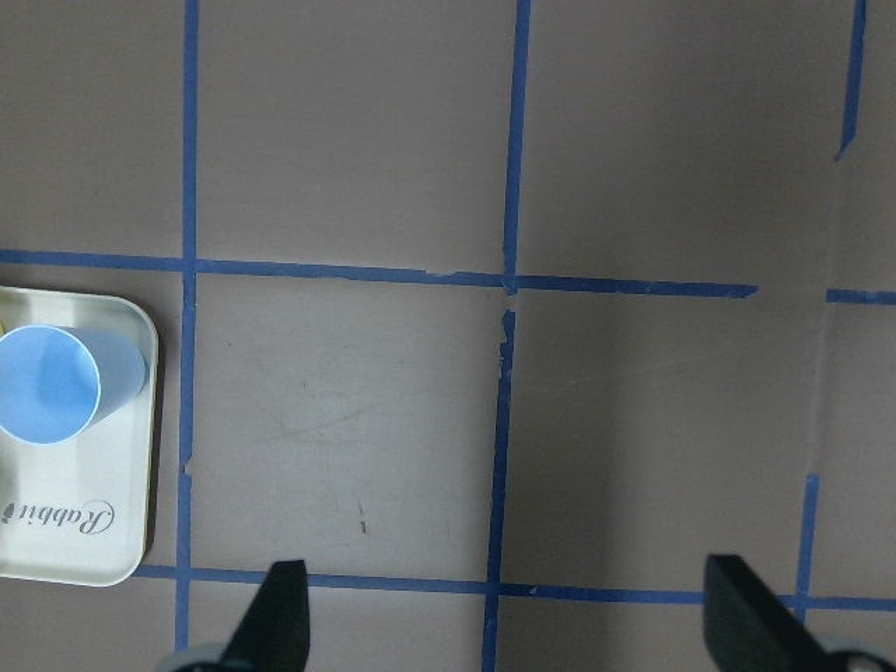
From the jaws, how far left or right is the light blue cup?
Left: 295 millimeters.

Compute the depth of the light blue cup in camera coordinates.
About 474 millimeters.

